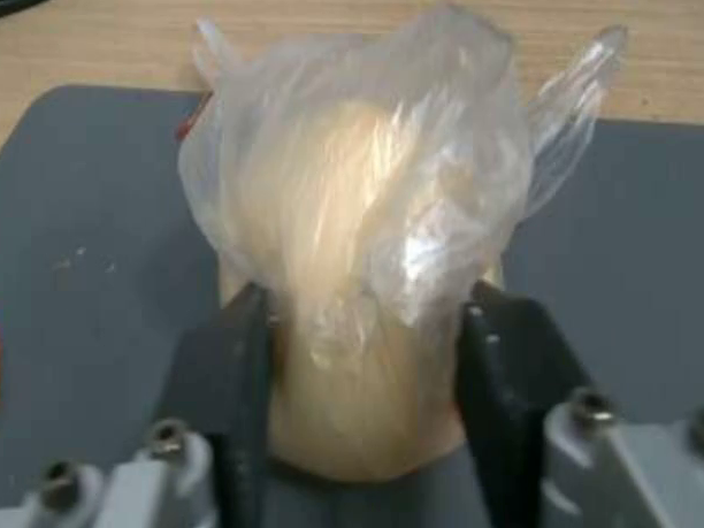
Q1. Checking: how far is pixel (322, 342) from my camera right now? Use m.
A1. That's 0.108m.

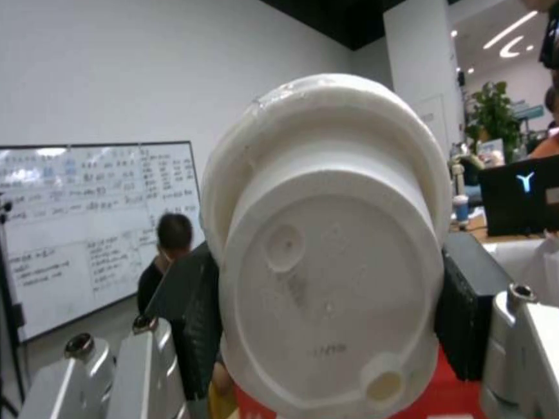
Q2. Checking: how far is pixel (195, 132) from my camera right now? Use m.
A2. That's 3.117m.

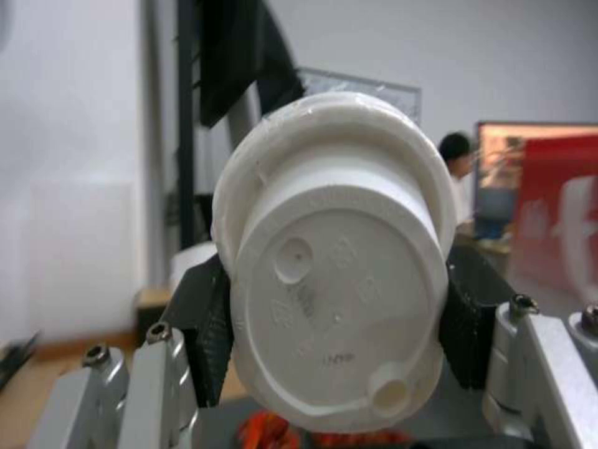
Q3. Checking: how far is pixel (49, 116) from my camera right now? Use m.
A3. That's 0.498m.

